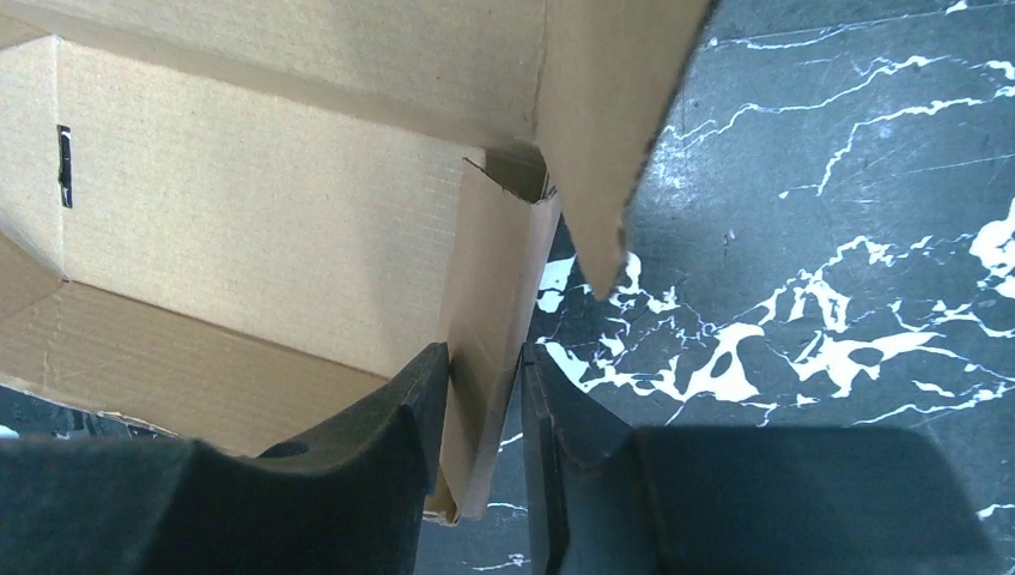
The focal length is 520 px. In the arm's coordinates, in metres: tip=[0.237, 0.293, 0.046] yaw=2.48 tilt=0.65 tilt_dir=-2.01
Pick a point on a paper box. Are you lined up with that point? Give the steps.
Paper box: at (266, 232)
Going straight down, the gripper lands at: (481, 354)
Error right in the image ≈ -0.080 m
Error up in the image ≈ 0.030 m
Image right, in the arm's axes = (cos(yaw), sin(yaw)) = (cos(2.48), sin(2.48)) = (-0.789, 0.614)
Image up, in the arm's axes = (-sin(yaw), cos(yaw)) = (-0.614, -0.789)
Move = error right × image right + error up × image up = -0.080 × (-0.789, 0.614) + 0.030 × (-0.614, -0.789) = (0.045, -0.073) m
Target = tip + move = (0.237, 0.293) + (0.045, -0.073) = (0.282, 0.220) m
Distance to move = √(0.045² + (-0.073)²) = 0.086 m
Lined up (within 0.02 m)? 0.086 ≥ 0.02, so no
